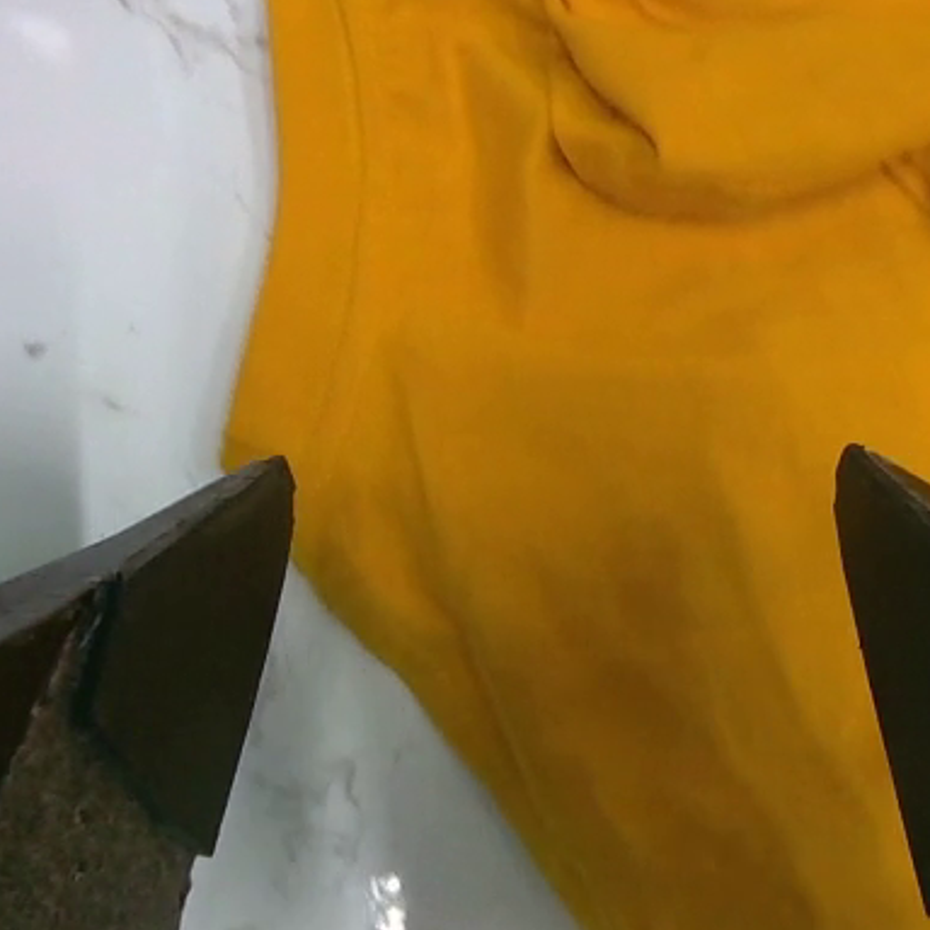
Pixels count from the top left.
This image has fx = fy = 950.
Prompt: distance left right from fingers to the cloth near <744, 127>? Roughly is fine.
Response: 4 centimeters right

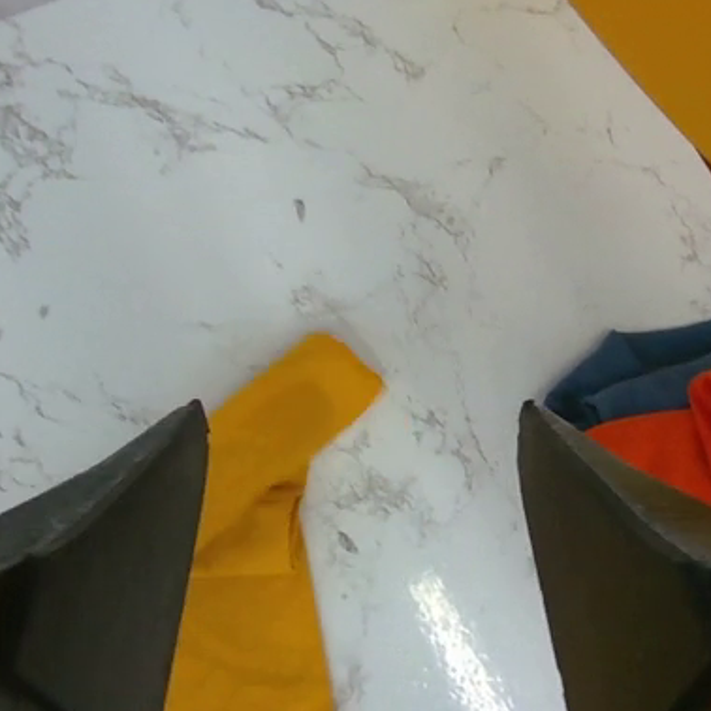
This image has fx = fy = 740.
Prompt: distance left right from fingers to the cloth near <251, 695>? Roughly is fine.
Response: 5 centimeters left

